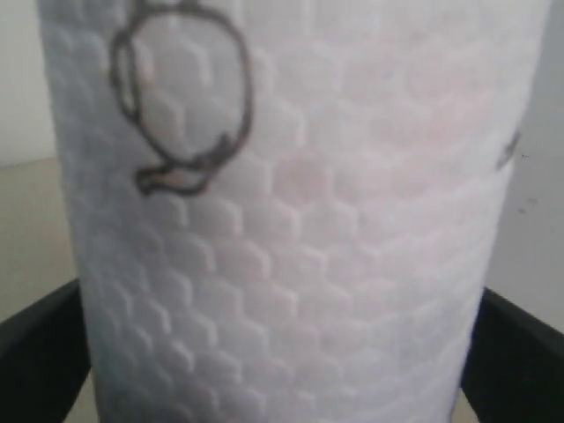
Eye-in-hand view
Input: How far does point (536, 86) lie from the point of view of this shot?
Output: ~11.0 in.
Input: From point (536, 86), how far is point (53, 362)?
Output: ~11.8 in.
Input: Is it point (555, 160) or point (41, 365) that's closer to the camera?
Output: Point (41, 365).
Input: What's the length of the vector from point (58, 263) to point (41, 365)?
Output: ~16.1 in.
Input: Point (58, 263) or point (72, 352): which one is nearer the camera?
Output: Point (72, 352).
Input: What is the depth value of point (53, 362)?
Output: ~3.8 in.
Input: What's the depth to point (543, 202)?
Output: ~11.7 in.
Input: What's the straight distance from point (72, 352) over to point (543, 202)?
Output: ~11.8 in.
